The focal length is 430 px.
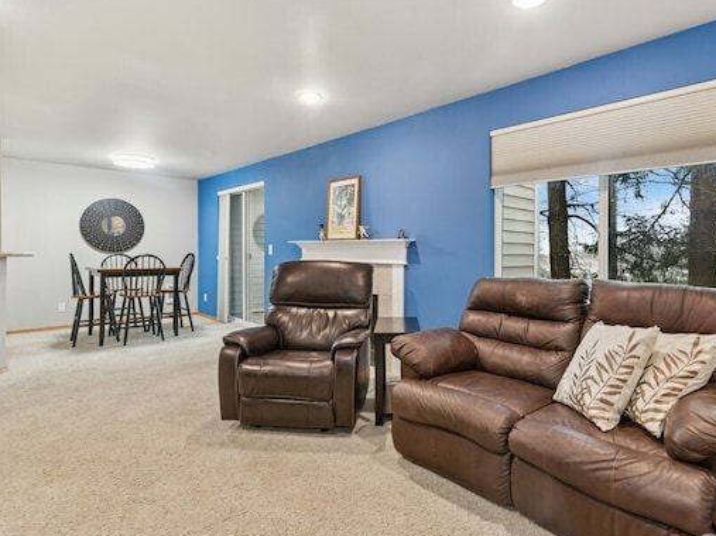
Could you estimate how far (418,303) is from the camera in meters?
3.86

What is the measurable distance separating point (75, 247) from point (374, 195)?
190 inches

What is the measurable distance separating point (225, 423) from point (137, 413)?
0.68m

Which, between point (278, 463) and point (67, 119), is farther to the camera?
point (67, 119)

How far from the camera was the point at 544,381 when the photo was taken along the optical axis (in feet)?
7.35

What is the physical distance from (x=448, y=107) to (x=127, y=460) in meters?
3.31

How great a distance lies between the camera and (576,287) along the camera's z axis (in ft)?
7.68

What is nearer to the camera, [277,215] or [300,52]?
[300,52]

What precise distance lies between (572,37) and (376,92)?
1.44 meters

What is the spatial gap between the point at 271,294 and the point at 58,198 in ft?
15.8

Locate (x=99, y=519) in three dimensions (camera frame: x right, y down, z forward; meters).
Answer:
(-1.08, 1.06, 1.89)

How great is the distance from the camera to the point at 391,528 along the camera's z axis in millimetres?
1777

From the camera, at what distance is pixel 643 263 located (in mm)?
2631

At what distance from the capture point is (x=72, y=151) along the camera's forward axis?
5.62 metres

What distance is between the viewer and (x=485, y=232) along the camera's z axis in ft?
10.8

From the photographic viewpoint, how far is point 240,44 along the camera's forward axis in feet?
8.64

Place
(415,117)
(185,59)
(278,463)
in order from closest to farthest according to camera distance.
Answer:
(278,463)
(185,59)
(415,117)

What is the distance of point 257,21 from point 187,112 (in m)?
1.87

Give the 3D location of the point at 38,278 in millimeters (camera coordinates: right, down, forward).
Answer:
(-4441, 149, 6347)

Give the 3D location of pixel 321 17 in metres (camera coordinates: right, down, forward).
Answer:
(-0.18, -1.31, 2.29)

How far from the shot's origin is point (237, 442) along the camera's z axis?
262 centimetres

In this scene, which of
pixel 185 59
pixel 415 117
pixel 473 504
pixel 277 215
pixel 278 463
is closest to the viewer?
pixel 473 504

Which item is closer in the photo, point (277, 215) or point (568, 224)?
point (568, 224)
